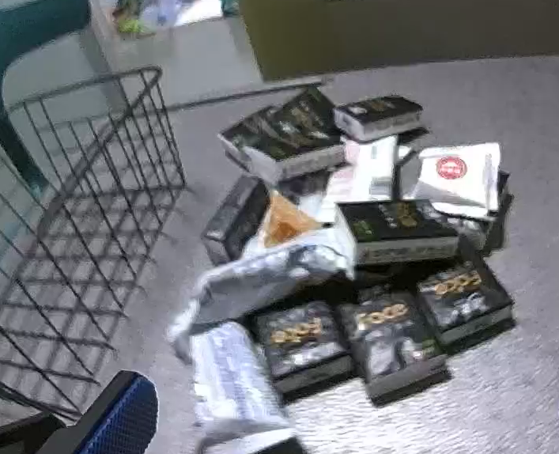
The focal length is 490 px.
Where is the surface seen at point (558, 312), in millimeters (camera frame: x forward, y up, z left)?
(242, -50, -158)

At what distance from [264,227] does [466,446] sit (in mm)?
191

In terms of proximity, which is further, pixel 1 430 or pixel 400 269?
pixel 400 269

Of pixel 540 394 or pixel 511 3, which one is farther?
pixel 511 3

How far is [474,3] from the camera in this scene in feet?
2.597

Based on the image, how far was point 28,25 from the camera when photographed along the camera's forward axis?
52.5cm

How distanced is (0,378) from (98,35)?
0.955 meters

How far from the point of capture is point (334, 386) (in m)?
0.261

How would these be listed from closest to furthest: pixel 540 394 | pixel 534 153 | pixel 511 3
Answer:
pixel 540 394, pixel 534 153, pixel 511 3

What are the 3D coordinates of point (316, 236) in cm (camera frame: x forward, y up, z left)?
(28.7, -0.6, -2.2)

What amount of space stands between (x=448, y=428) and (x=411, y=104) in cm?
27.0

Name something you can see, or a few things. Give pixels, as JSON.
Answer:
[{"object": "black wire basket", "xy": [43, 257]}]

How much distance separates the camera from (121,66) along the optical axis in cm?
114.5

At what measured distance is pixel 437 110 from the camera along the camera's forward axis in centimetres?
40.8

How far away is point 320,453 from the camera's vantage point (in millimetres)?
234

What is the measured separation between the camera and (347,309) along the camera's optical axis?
27.7 cm

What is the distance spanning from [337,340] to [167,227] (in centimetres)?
19.6

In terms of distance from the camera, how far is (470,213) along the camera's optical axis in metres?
0.286
